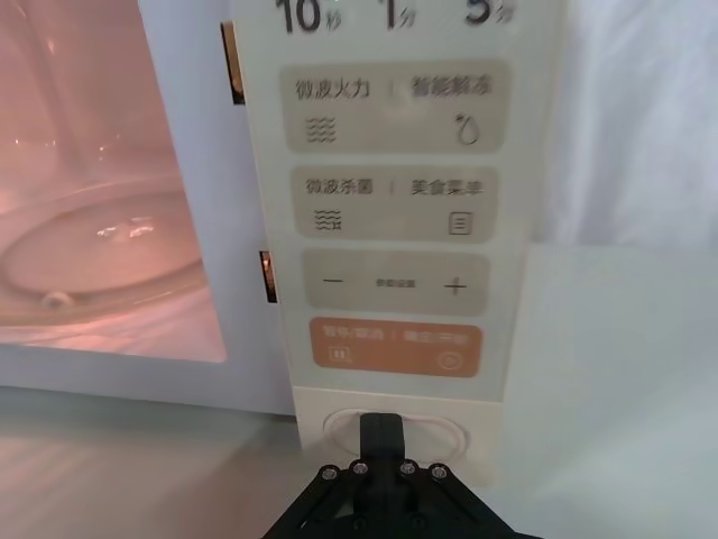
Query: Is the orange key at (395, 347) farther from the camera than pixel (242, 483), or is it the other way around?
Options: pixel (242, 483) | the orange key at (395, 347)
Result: pixel (242, 483)
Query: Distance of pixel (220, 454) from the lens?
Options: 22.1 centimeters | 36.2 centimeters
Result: 22.1 centimeters
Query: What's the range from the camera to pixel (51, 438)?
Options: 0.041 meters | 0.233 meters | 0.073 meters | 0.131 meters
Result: 0.233 meters
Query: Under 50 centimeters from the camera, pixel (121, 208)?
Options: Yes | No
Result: Yes
